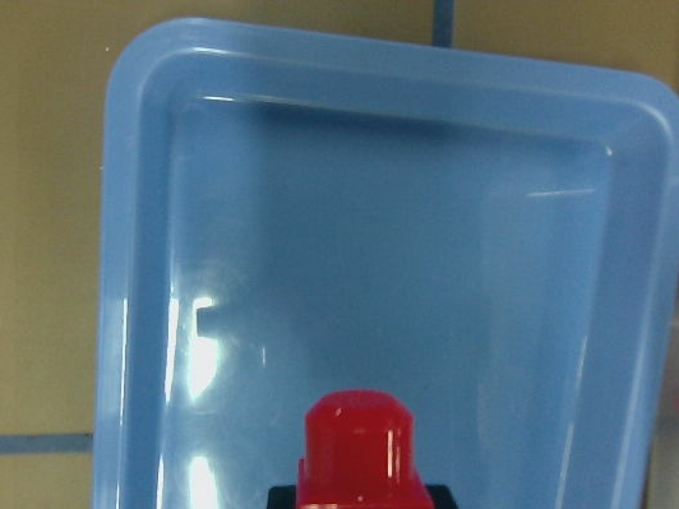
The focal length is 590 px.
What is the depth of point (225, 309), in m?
0.30
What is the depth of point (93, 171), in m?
0.28
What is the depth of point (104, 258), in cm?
26.8
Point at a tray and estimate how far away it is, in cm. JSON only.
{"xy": [411, 255], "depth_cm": 31.0}
